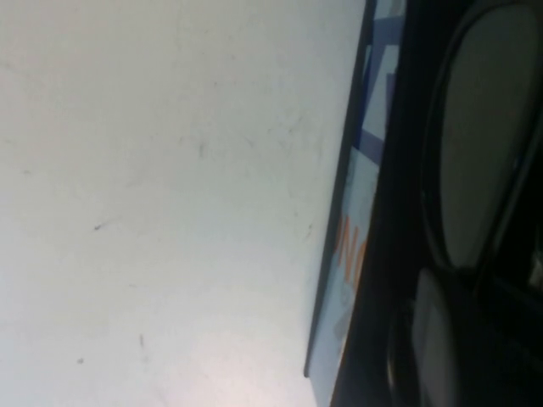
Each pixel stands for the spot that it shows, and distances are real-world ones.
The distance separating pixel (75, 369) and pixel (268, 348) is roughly 7.3 centimetres.
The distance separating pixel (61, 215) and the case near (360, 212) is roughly 10.1 centimetres.
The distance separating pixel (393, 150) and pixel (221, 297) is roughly 8.6 centimetres.
